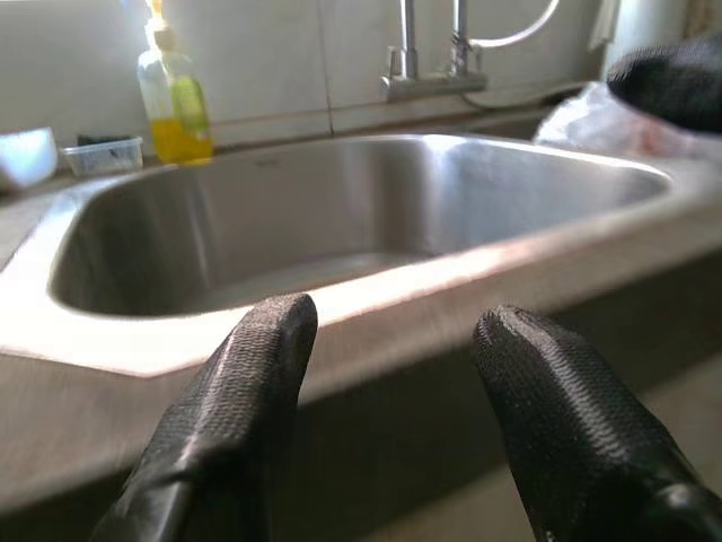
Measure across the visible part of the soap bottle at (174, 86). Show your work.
True size ≈ 6.6 cm
Edge pixels: (143, 94), (196, 81)
Size in the image = √((196 − 143)² + (94 − 81)²) = 55 px
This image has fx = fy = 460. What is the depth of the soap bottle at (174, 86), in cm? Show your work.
Depth = focal length × true size / size in the image = 460 × 6.6 / 55 = 55.2 cm
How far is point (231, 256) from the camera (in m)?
0.62
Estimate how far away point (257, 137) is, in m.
0.66
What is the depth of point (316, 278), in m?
0.67
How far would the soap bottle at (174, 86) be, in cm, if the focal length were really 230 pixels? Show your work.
Depth = focal length × true size / size in the image = 230 × 6.6 / 55 = 27.6 cm
